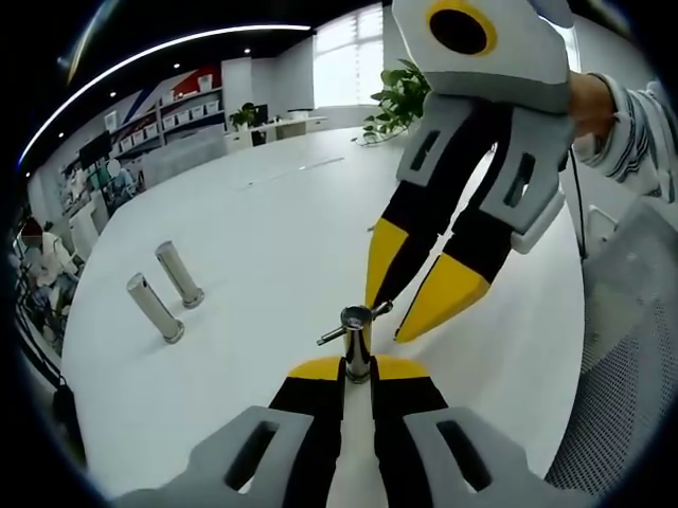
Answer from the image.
I'd like the distance from the camera to point x=305, y=214. Answer in centimeters. Number only.
30.2
Estimate the depth separation of point x=331, y=126 relative to point x=281, y=177. Answer in centimeters. Number only.
283.9
How far away from the viewer does point x=248, y=246 sit, in centimeters? Number only.
24.7
Give me the range from the camera to point x=298, y=85. Answer in centimeters. Number only.
332.8
How far away from the viewer does point x=246, y=87 sit, in centimeters? Number only.
332.2
Work out how far point x=438, y=124 is from the camera's viewpoint. Answer in centimeters. Number only.
9.5
